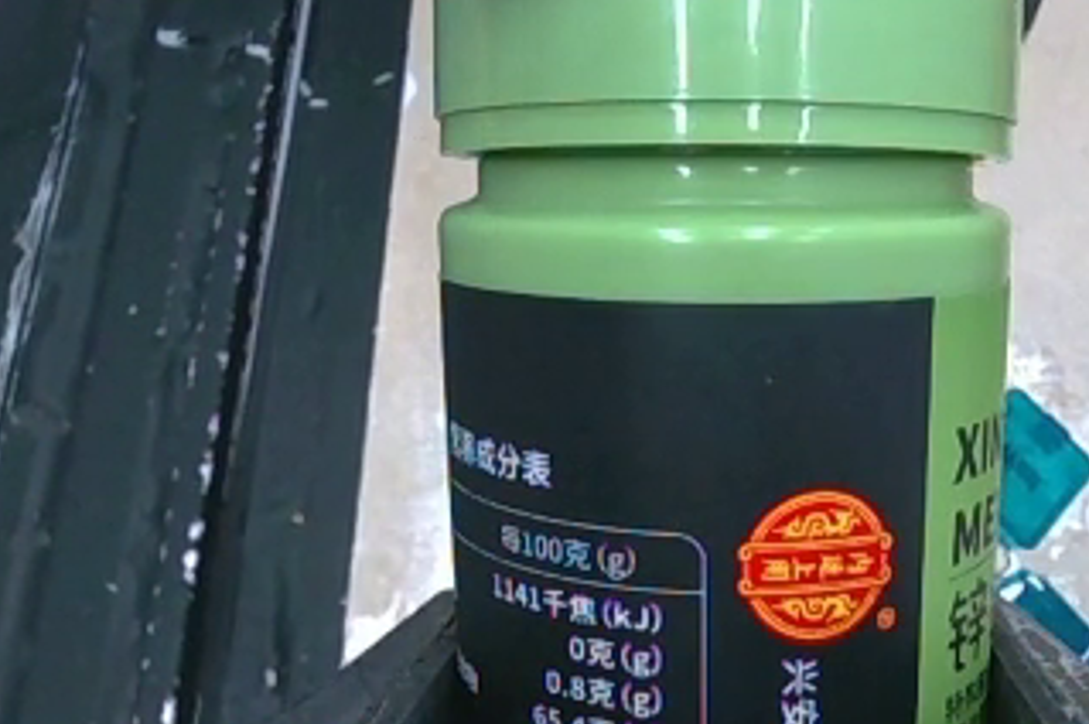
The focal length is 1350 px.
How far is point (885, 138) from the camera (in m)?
0.097
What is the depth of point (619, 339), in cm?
9.7
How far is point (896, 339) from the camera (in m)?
0.100
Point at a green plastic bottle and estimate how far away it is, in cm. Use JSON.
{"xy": [725, 268], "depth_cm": 9.5}
